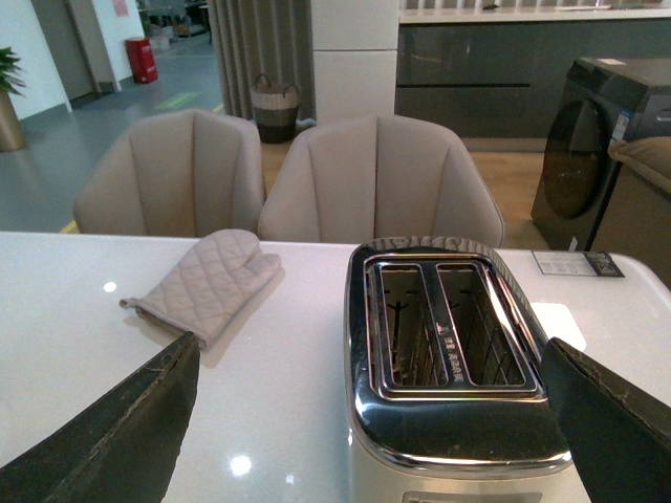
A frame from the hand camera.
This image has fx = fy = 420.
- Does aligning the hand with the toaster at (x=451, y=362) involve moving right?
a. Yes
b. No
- a
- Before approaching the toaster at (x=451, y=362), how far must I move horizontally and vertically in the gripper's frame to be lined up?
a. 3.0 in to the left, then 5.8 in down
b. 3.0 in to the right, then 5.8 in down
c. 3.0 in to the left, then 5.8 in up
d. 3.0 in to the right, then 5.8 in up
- b
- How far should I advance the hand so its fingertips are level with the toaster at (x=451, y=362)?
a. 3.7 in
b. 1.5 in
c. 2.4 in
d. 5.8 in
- d
